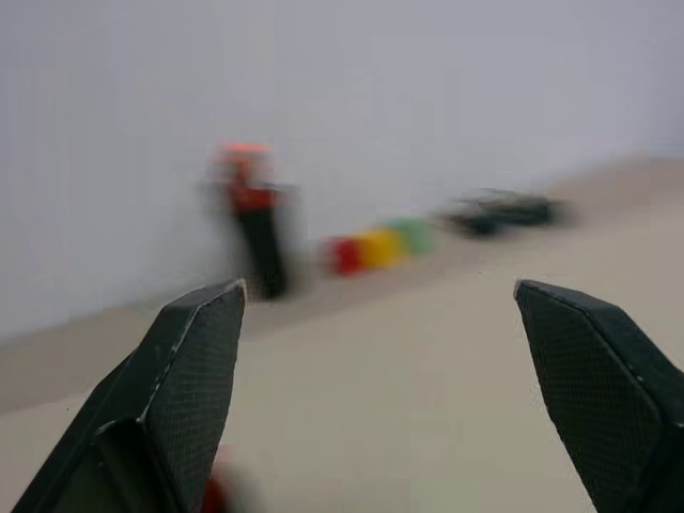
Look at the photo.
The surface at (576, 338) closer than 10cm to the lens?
Yes.
